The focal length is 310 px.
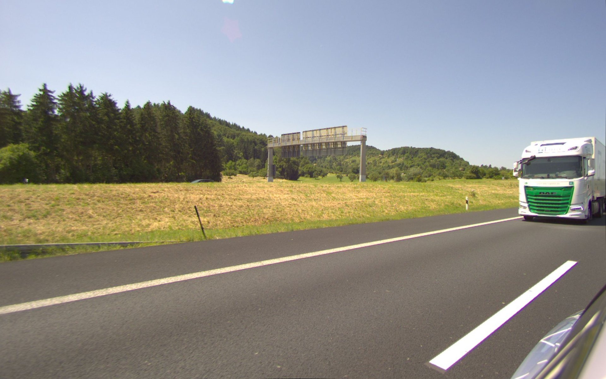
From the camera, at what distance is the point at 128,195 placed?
13.7m

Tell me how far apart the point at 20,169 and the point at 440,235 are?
57237 mm

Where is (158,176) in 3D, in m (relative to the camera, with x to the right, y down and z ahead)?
(-32.19, -2.15, 71.70)

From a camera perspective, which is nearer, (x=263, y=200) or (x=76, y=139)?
(x=263, y=200)

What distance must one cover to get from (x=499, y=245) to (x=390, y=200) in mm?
15234

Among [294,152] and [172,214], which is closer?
[172,214]

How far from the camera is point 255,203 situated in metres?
16.4

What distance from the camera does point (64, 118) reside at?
167ft

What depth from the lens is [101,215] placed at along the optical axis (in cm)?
1139

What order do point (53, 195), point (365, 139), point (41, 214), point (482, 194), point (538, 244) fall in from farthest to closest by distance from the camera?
point (365, 139), point (482, 194), point (53, 195), point (41, 214), point (538, 244)

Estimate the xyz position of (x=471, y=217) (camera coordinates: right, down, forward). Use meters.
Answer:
(8.89, 1.55, 16.12)

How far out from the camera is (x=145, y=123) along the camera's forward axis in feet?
223

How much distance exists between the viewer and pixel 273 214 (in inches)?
609

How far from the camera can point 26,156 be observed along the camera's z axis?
4514 cm

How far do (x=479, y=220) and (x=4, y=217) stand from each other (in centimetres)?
1835

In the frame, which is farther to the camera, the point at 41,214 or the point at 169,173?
the point at 169,173

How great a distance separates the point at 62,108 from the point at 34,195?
1921 inches

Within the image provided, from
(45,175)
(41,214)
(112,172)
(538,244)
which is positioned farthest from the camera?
(112,172)

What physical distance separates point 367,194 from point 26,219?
1957 centimetres

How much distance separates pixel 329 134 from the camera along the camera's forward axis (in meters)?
47.4

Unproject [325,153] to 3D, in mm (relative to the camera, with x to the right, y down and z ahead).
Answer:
(4133, -4752, 48324)

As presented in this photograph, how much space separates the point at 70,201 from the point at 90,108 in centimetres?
5521

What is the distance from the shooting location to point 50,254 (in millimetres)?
6925
